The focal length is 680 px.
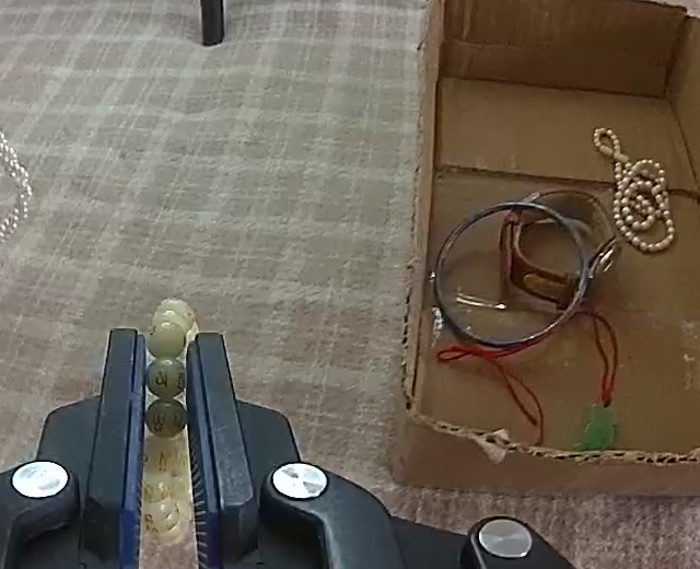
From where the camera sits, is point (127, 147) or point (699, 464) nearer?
point (699, 464)

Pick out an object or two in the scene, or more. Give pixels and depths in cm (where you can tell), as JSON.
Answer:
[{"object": "pearl strand", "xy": [641, 193]}, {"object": "red cord", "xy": [521, 375]}, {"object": "open cardboard box", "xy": [618, 461], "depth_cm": 20.2}]

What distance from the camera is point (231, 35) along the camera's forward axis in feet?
1.432

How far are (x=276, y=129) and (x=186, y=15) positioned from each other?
150mm

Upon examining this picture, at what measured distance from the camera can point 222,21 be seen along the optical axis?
0.442 meters

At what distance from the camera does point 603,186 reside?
1.136ft

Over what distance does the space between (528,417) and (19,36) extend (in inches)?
17.43

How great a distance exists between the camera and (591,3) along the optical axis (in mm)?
352

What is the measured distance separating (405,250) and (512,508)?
0.134 meters

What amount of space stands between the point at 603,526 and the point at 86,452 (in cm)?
23.5

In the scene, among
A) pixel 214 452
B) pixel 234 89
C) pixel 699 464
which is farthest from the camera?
pixel 234 89

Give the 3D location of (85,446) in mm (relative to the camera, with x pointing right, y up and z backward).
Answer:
(-32, -22, -80)

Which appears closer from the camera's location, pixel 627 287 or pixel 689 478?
pixel 689 478

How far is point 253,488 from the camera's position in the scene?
7.8 centimetres

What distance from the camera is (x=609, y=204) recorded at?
33.9 centimetres

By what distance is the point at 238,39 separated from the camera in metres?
0.434

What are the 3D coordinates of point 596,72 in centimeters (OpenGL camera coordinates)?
(15.8, 11.9, -38.1)

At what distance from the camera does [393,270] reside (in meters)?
0.321
